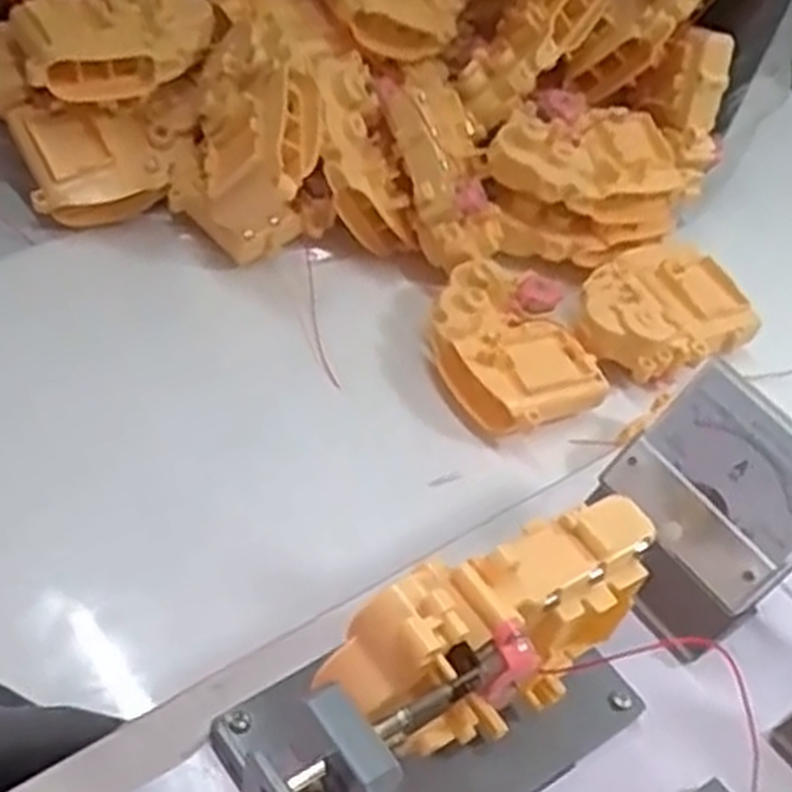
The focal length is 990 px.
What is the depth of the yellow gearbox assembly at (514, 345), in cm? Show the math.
Endpoints: (456, 266), (560, 420)
Actual size ≈ 9.0 cm
Apparent size = sqrt((560 - 456)^2 + (420 - 266)^2) = 186 px
Depth = focal length * actual size / apparent size = 990 * 9.0 / 186 = 47.9 cm
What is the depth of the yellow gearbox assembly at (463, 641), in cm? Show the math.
Endpoints: (359, 712), (652, 525)
Actual size ≈ 9.8 cm
Apparent size = sqrt((652 - 359)^2 + (712 - 525)^2) = 348 px
Depth = focal length * actual size / apparent size = 990 * 9.8 / 348 = 27.9 cm
